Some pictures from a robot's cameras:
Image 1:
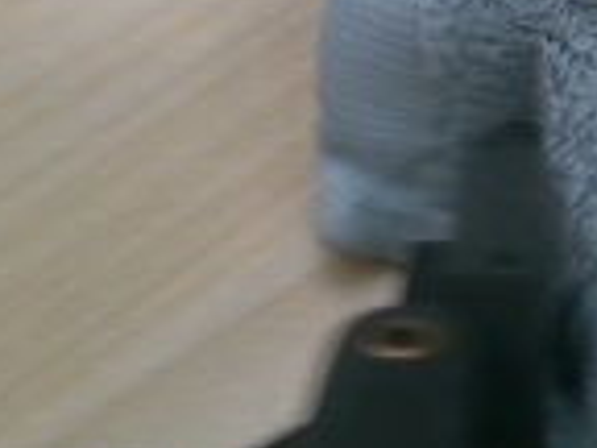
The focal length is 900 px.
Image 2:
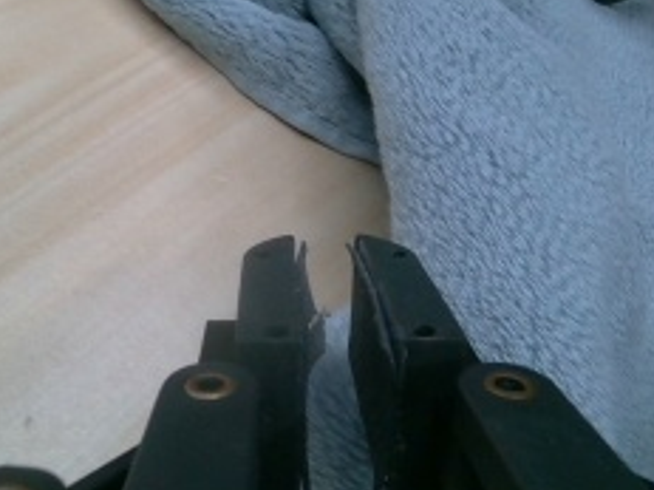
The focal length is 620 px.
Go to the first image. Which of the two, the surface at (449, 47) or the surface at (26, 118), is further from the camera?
surface at (26, 118)
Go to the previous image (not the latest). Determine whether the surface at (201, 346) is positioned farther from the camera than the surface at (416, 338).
Yes
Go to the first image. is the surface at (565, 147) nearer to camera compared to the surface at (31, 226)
Yes
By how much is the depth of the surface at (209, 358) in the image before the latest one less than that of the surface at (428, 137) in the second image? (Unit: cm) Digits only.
4.5
